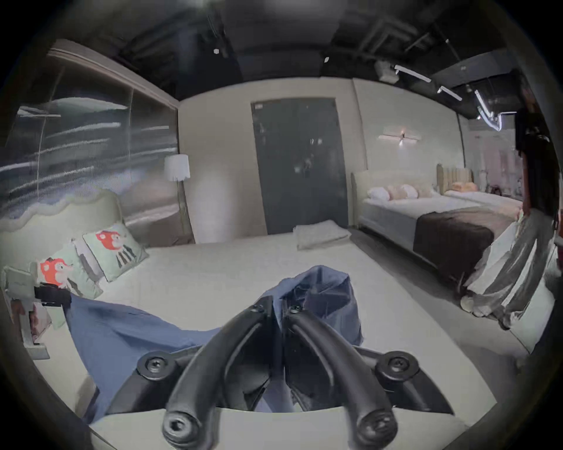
Pixel (342, 104) is at a depth of 7 ft.
Pixel (408, 265) is at a depth of 4 ft.
Pixel (264, 210) is at a depth of 9 ft.
Pixel (352, 173) is at a depth of 8 ft.
Pixel (344, 97) is at a depth of 7 ft.
